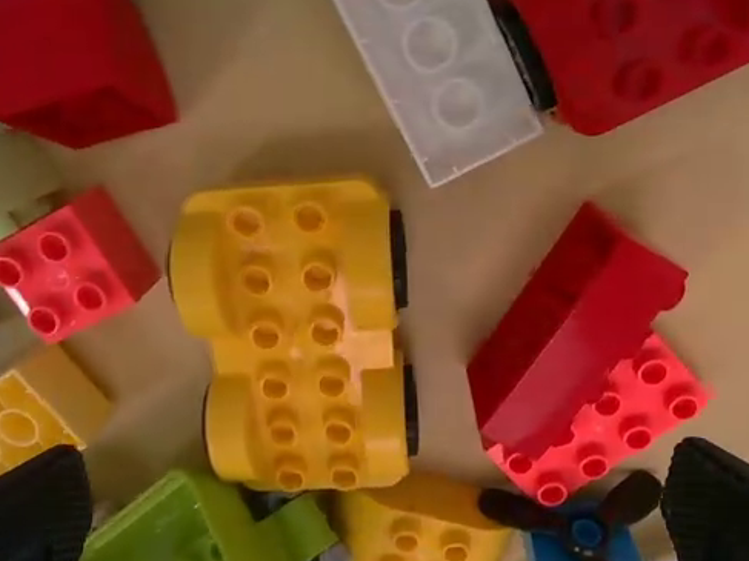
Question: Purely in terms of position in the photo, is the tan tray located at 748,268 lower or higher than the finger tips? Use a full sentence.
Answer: In the photo, the tan tray located at 748,268 appears higher than the finger tips.

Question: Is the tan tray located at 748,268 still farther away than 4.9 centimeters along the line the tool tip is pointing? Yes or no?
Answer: yes

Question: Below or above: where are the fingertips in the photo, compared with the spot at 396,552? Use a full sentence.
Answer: The fingertips appear above the spot at 396,552 in the photo.

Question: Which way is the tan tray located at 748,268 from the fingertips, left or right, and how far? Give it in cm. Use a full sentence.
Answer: For the fingers to line up with the tan tray located at 748,268, the hand should shift 10.8 centimeters to the right.

